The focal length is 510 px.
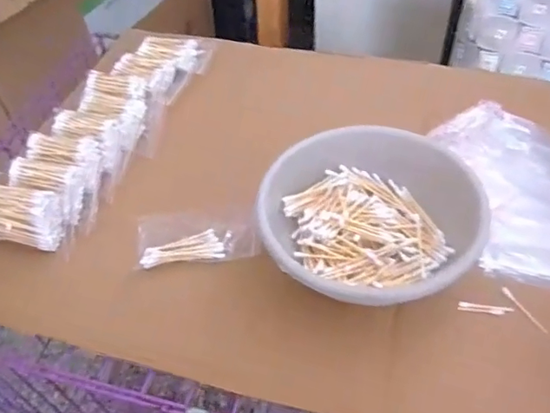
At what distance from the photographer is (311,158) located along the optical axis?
504 millimetres

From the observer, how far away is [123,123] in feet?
1.90

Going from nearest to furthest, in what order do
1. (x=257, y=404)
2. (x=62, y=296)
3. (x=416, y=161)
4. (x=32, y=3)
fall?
(x=416, y=161)
(x=62, y=296)
(x=32, y=3)
(x=257, y=404)

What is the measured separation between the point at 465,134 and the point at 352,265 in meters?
0.22

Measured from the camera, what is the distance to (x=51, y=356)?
1.02 meters

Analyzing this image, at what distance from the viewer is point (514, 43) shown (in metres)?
0.85

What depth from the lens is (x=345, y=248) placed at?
46.9cm

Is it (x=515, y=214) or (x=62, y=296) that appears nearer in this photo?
(x=515, y=214)

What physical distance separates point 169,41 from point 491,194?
0.47 m

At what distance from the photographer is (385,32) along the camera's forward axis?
4.070 feet

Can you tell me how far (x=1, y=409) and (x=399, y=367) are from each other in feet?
2.73

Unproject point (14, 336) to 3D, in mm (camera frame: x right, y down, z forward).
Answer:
(-534, 266, 1055)

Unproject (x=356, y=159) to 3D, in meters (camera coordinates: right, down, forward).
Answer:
(0.082, -0.047, 0.513)

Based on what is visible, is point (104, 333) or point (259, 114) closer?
point (104, 333)

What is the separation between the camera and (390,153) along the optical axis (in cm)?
50.8

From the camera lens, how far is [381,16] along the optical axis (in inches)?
48.17

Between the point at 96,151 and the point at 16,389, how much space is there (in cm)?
68.8

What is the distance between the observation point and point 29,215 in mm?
484

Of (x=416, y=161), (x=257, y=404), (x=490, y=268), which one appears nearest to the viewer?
(x=490, y=268)

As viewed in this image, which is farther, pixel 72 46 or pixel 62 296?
pixel 72 46

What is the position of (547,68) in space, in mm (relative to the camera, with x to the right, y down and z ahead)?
(455, -229, 859)

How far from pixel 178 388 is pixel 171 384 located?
0.71 inches

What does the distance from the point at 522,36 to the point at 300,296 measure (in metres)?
0.59
